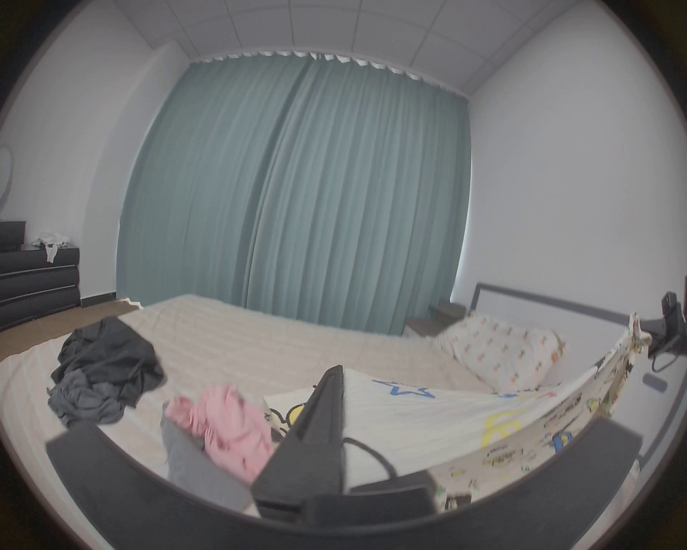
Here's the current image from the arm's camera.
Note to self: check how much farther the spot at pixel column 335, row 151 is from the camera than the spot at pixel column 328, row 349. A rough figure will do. 48 centimeters
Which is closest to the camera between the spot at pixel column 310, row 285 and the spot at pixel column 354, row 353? The spot at pixel column 354, row 353
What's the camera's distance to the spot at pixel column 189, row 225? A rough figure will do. 125 centimeters
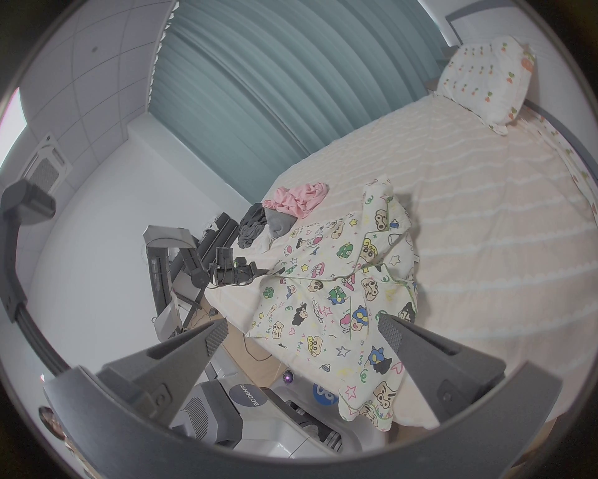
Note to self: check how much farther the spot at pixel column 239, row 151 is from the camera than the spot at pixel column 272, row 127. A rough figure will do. 44 centimeters
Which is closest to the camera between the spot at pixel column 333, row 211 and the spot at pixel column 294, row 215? The spot at pixel column 333, row 211
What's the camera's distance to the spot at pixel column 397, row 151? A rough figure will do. 53 centimeters
